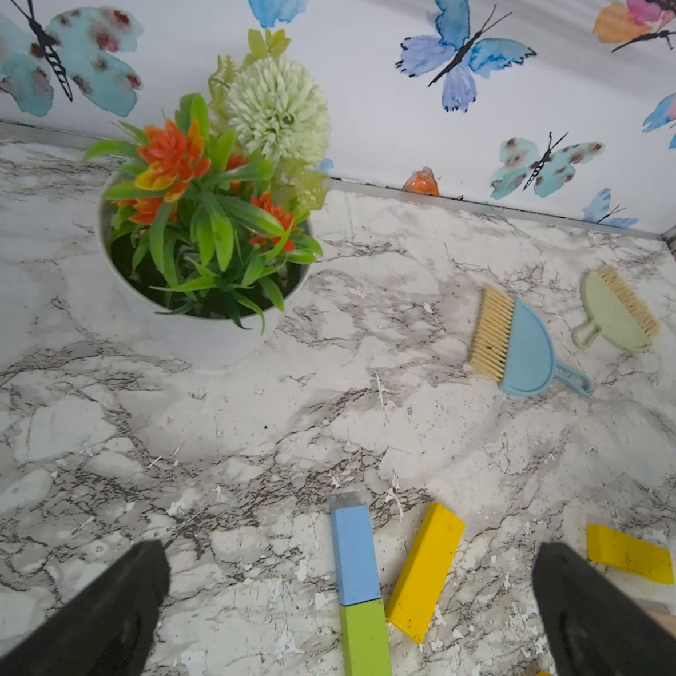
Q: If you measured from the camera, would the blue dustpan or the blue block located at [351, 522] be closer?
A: the blue block
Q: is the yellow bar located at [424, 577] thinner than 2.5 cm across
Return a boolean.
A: false
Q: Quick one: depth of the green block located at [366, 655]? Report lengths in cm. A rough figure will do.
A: 27 cm
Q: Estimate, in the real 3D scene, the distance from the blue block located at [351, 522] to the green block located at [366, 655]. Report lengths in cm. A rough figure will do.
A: 8 cm
